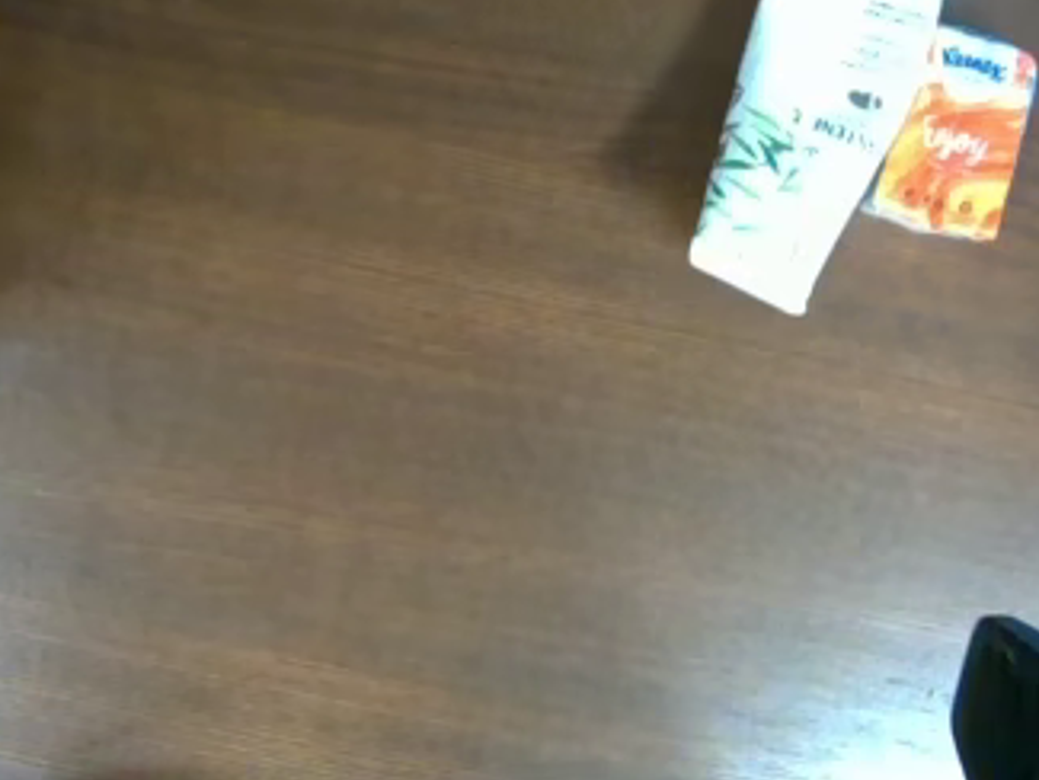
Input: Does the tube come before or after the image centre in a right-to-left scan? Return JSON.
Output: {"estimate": "before"}
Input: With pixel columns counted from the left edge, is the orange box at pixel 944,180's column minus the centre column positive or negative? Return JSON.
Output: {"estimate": "positive"}
